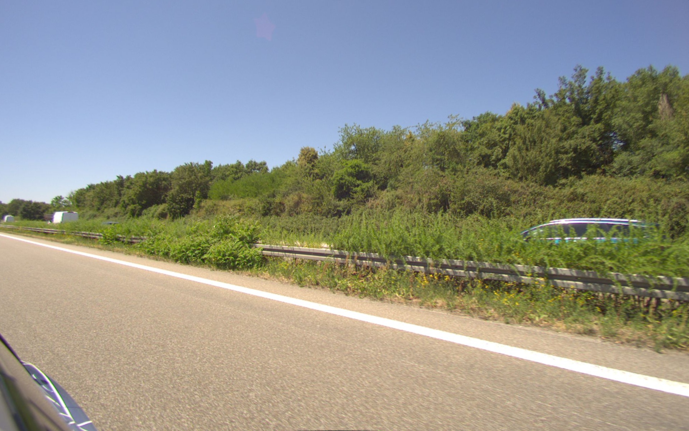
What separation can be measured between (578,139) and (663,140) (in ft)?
16.0

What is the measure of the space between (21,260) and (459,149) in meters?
33.7

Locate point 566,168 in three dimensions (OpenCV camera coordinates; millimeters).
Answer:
(17367, -3422, 27414)

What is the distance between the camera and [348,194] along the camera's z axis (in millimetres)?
40679

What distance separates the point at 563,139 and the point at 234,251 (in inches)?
1097

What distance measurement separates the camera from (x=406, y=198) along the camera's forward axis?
35.7 metres

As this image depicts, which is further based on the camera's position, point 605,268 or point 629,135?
point 629,135

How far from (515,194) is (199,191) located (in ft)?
188

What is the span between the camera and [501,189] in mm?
28954

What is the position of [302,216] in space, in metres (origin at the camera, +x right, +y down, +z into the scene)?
(-4.45, 0.29, 43.78)

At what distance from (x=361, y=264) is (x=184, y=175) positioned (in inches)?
2608

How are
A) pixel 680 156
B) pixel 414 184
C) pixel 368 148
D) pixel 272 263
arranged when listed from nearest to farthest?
1. pixel 272 263
2. pixel 680 156
3. pixel 414 184
4. pixel 368 148

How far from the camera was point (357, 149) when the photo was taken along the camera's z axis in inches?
1762

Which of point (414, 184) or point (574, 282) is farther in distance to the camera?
point (414, 184)

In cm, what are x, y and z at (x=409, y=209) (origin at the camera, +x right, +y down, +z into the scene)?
(676, -45, 3456)

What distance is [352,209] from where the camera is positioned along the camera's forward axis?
39252 mm

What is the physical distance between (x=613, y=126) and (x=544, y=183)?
7008mm

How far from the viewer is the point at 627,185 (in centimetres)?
2400

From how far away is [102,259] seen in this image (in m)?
13.7

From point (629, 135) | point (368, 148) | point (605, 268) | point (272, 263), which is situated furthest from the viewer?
point (368, 148)

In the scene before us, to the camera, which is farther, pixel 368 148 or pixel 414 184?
pixel 368 148

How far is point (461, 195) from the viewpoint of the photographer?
30378 mm

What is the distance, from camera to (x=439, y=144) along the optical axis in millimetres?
34919
